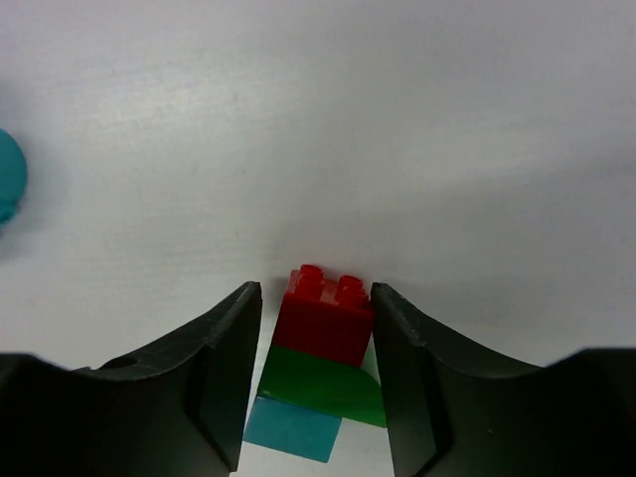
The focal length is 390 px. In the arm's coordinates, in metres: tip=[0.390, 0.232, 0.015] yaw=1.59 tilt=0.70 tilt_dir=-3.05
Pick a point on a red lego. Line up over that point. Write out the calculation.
Red lego: pixel (325, 317)
Going straight down, the gripper lands at: (314, 291)
Gap right in the image ≈ 0.005 m
Gap up in the image ≈ -0.005 m
Image right, in the arm's axes = (cos(yaw), sin(yaw)) = (cos(1.59), sin(1.59)) = (-0.019, 1.000)
Image up, in the arm's axes = (-sin(yaw), cos(yaw)) = (-1.000, -0.019)
Move = gap right * image right + gap up * image up = 0.005 * (-0.019, 1.000) + (-0.005) * (-1.000, -0.019) = (0.005, 0.005) m
Target = tip + move = (0.390, 0.232) + (0.005, 0.005) = (0.395, 0.237) m
Distance to move = sqrt(0.005^2 + 0.005^2) = 0.007 m
Lined up to begin with (within 0.02 m)? 0.007 < 0.02, so yes
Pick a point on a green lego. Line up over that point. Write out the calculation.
Green lego: pixel (296, 378)
Going straight down, the gripper lands at: (314, 291)
Gap right in the image ≈ -0.006 m
Gap up in the image ≈ -0.028 m
Image right, in the arm's axes = (cos(yaw), sin(yaw)) = (cos(1.59), sin(1.59)) = (-0.019, 1.000)
Image up, in the arm's axes = (-sin(yaw), cos(yaw)) = (-1.000, -0.019)
Move = gap right * image right + gap up * image up = -0.006 * (-0.019, 1.000) + (-0.028) * (-1.000, -0.019) = (0.028, -0.005) m
Target = tip + move = (0.390, 0.232) + (0.028, -0.005) = (0.418, 0.227) m
Distance to move = sqrt(0.028^2 + (-0.005)^2) = 0.028 m
Lined up to begin with (within 0.02 m)? 0.028 >= 0.02, so no
